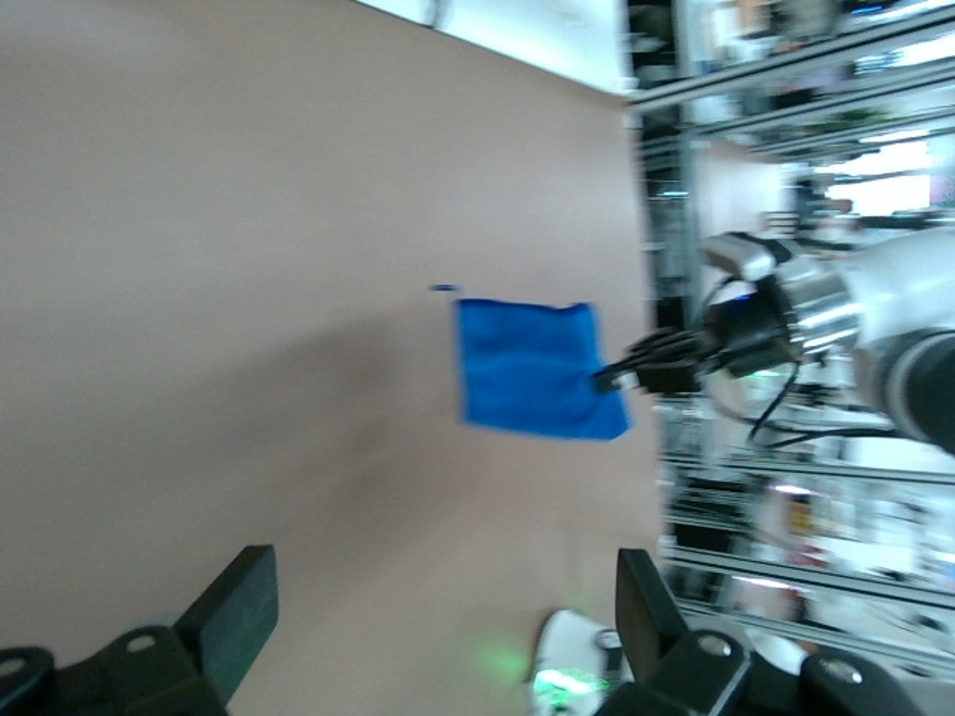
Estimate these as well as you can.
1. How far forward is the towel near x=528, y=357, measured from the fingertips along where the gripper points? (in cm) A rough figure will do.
39 cm.
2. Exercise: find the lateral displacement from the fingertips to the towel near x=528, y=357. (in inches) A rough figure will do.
2 in right.
